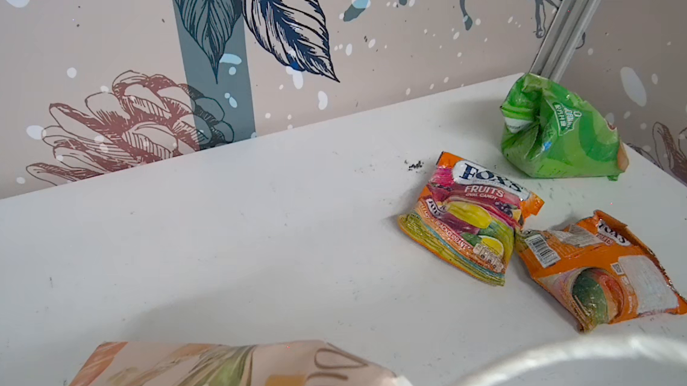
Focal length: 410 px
> Sliding the multicoloured packet located at (473, 208) straight sideways out of the frame, which way is the longer trip, left or right?
left
> If you guide a person facing the camera toward the multicoloured packet located at (473, 208) by clock directions, with 12 straight ahead, is it closer to 9 o'clock or 3 o'clock?
9 o'clock
